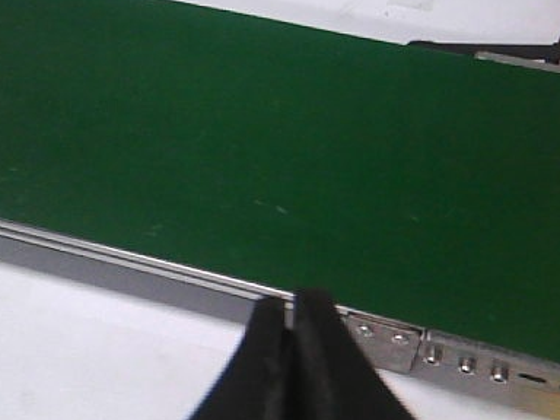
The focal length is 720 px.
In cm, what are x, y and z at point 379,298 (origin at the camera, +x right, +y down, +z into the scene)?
(4.4, 3.9, 32.0)

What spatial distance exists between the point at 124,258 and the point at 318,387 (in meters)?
0.26

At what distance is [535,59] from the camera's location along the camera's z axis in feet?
1.23

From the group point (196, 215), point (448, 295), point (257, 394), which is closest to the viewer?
point (257, 394)

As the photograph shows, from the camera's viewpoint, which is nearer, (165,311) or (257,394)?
(257,394)

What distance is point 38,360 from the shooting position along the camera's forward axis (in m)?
0.39

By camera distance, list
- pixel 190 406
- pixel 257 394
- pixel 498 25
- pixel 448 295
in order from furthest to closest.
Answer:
1. pixel 498 25
2. pixel 190 406
3. pixel 448 295
4. pixel 257 394

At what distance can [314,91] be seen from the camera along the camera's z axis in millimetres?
368

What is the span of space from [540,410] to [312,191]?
15.7 centimetres

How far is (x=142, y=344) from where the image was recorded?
1.276 ft

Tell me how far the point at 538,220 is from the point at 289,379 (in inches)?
10.63

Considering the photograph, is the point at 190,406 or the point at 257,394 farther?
the point at 190,406

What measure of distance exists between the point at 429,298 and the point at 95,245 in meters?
0.15

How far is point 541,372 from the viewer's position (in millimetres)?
308

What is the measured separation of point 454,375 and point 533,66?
163 mm

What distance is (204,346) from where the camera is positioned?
15.25 inches

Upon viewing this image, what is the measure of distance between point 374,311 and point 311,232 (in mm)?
46

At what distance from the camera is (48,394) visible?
0.38 metres

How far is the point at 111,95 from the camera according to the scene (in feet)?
1.22

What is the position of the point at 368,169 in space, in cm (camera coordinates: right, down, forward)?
(4.3, -1.9, 34.8)

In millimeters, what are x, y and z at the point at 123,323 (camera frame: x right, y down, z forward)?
(-84, 60, 394)

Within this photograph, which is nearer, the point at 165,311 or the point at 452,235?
the point at 452,235

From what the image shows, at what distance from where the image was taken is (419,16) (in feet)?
1.55
